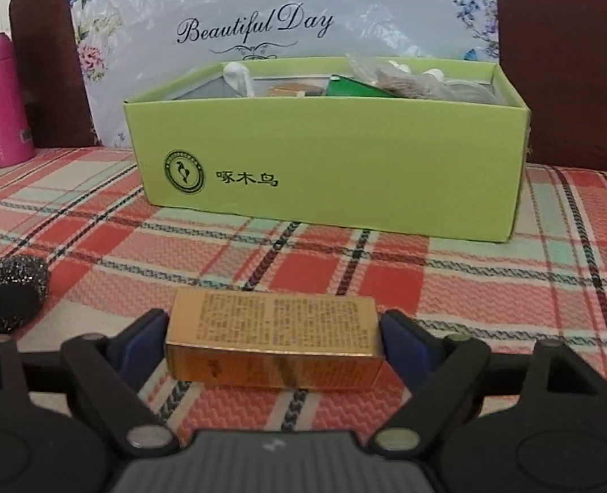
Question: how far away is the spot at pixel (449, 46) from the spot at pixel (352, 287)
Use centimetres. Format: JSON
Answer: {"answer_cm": 25.4}

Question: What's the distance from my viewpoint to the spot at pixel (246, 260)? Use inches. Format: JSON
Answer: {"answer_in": 10.2}

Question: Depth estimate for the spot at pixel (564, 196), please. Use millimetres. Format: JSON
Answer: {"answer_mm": 293}

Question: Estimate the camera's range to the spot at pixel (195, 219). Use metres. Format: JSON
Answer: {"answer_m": 0.307}

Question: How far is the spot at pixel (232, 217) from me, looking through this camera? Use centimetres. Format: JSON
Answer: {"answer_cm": 30.8}

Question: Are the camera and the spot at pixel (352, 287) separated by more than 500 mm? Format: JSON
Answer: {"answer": false}

